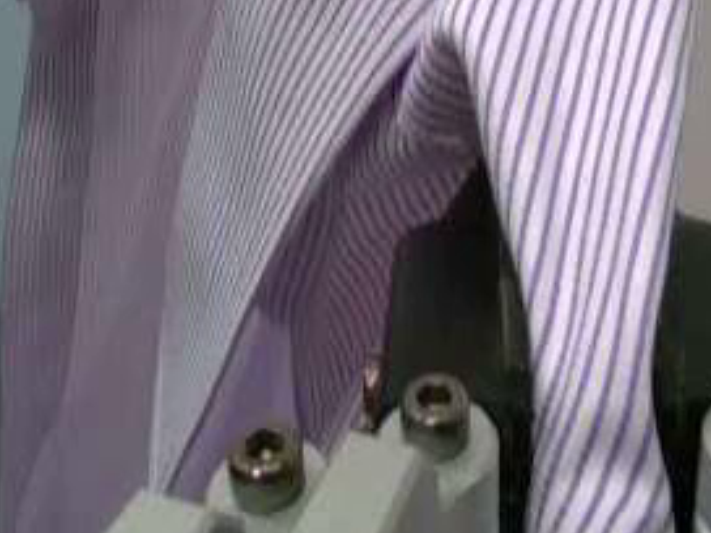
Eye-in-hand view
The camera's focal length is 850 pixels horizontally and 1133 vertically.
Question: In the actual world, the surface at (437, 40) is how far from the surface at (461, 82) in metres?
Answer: The vector from the surface at (437, 40) to the surface at (461, 82) has a length of 0.006 metres.

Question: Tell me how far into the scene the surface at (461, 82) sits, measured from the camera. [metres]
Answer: The camera's distance to the surface at (461, 82) comes out to 0.124 metres.

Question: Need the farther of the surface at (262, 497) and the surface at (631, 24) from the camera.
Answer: Of the surface at (262, 497) and the surface at (631, 24), the camera is farther from the surface at (631, 24).

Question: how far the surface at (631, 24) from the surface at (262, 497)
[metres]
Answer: As the crow flies, the surface at (631, 24) to the surface at (262, 497) is 0.066 metres.

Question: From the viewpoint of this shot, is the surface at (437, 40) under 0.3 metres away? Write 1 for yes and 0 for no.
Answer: 1

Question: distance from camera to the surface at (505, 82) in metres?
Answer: The surface at (505, 82) has a depth from the camera of 0.114 metres.

